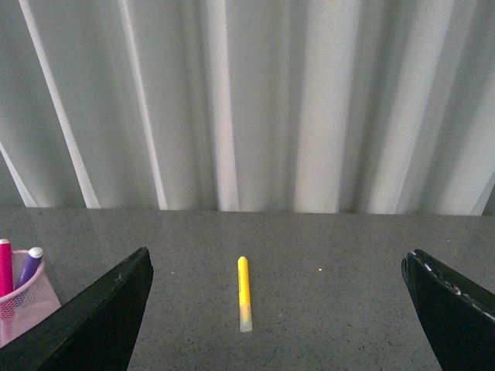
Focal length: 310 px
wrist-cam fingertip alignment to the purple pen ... Left: 26.6 cm, down: 18.7 cm
